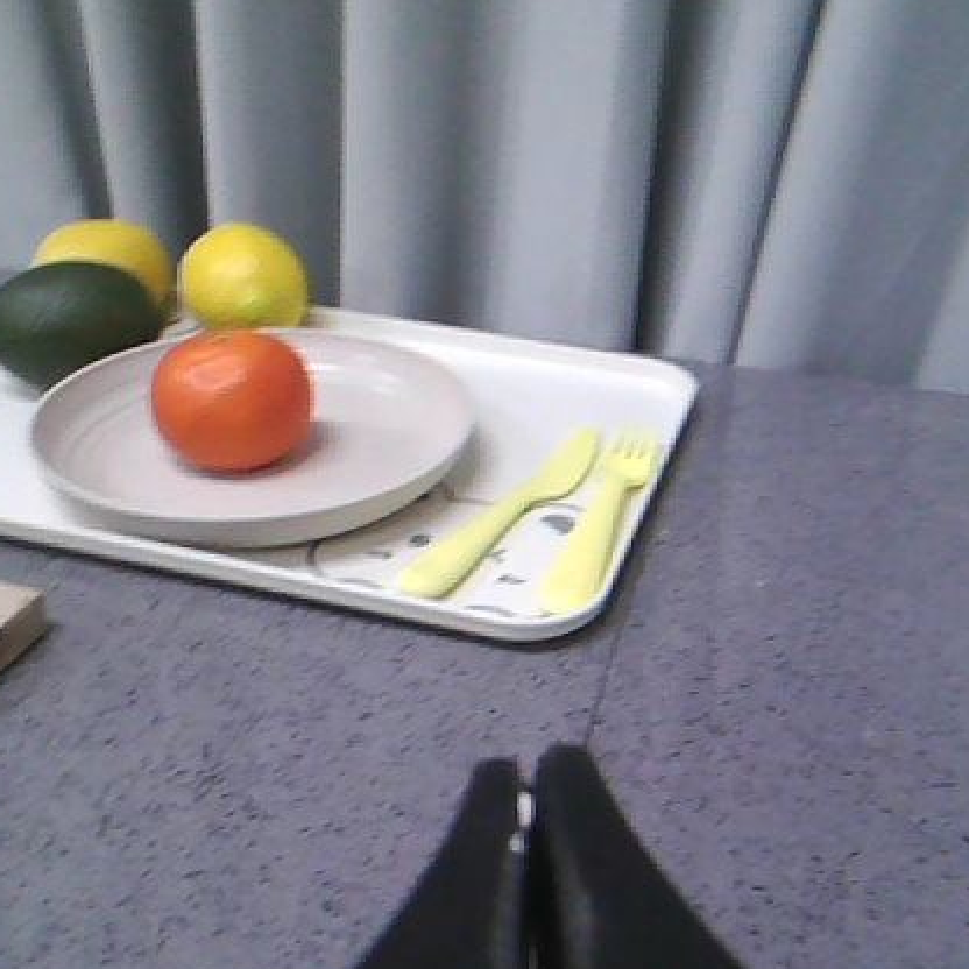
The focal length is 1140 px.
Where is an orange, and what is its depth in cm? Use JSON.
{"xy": [234, 390], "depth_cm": 49.4}
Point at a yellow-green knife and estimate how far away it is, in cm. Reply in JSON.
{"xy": [450, 557], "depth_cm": 46.4}
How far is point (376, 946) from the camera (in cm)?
8.0
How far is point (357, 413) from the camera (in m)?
0.590
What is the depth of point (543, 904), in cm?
8.9
